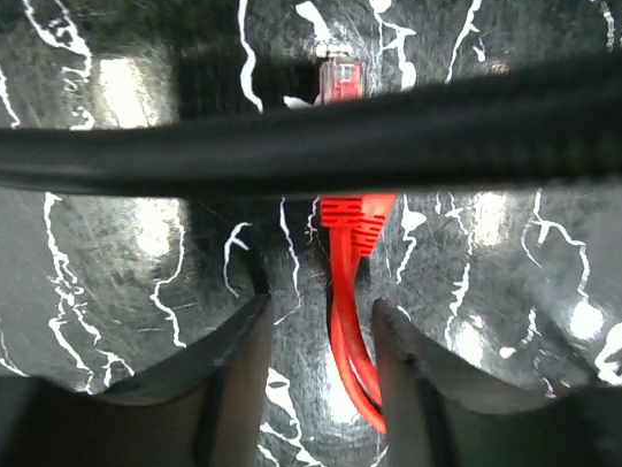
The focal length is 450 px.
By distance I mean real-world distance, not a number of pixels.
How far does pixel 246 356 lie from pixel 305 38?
8.1 cm

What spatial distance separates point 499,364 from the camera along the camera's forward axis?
188mm

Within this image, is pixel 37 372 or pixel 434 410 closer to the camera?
pixel 434 410

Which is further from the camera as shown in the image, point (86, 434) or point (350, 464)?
point (350, 464)

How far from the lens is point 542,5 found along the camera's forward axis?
124 mm

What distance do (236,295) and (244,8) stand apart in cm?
8.6

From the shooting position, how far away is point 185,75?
119 millimetres

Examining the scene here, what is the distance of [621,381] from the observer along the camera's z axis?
20.8 cm

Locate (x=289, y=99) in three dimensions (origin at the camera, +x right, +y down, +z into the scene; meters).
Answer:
(-0.006, -0.037, 0.125)

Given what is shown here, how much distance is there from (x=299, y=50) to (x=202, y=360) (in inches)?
3.22

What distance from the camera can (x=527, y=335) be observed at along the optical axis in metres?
0.183

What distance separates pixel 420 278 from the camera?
0.160m

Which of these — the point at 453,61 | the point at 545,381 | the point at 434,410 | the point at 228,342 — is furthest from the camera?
the point at 545,381

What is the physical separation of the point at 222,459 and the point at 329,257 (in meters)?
0.083

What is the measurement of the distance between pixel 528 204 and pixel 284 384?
0.112 meters

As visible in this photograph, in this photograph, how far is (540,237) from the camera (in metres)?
0.160

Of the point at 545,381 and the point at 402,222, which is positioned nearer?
the point at 402,222

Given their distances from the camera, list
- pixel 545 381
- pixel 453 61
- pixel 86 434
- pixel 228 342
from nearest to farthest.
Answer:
1. pixel 86 434
2. pixel 228 342
3. pixel 453 61
4. pixel 545 381

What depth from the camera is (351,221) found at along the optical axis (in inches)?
5.31

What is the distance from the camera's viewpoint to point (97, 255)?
5.42 inches

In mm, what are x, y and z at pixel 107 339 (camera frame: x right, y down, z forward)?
(-69, 36, 152)

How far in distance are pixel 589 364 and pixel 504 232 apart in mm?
94

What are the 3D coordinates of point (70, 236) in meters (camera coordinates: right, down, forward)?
(-0.070, 0.001, 0.133)
